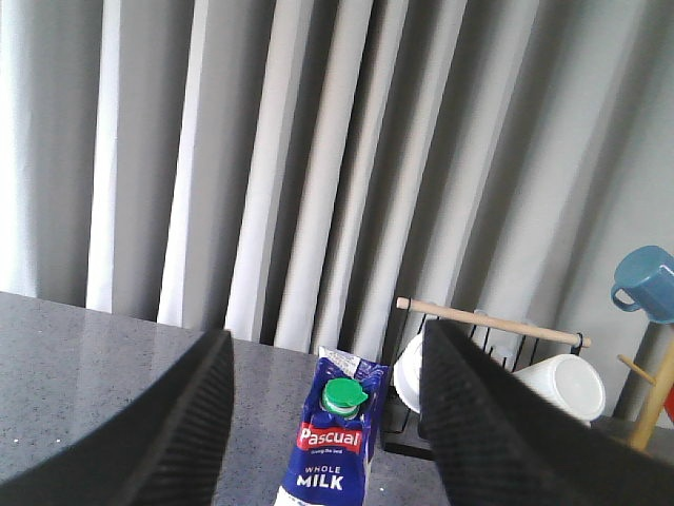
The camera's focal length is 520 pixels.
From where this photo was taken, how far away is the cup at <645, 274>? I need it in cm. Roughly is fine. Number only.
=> 63
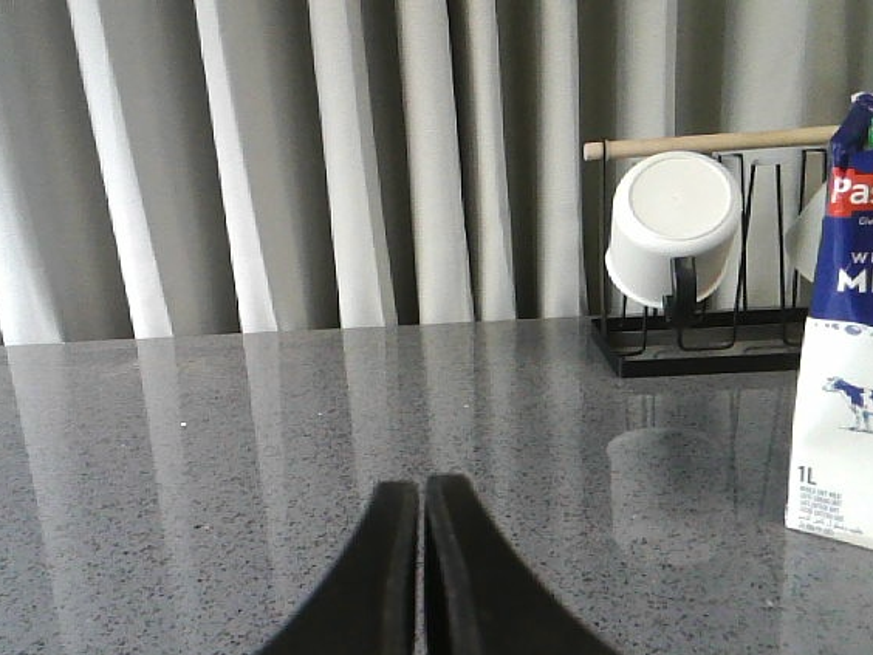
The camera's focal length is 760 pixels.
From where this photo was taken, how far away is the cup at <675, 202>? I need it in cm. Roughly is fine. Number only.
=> 54
